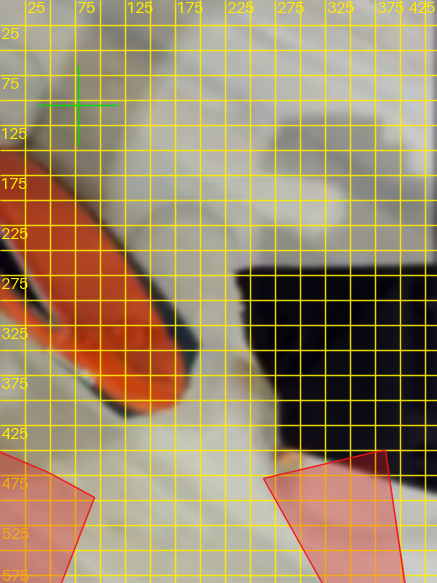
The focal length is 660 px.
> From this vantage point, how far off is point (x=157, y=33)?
492 millimetres
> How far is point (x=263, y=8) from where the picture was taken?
481 millimetres
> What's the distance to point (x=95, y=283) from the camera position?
408 millimetres
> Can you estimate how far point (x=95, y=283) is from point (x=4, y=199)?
78 millimetres
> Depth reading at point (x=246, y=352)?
460 millimetres
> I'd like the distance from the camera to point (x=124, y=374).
397 millimetres
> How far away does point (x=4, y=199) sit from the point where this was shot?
409 millimetres
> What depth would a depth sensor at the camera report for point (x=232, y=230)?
470 millimetres
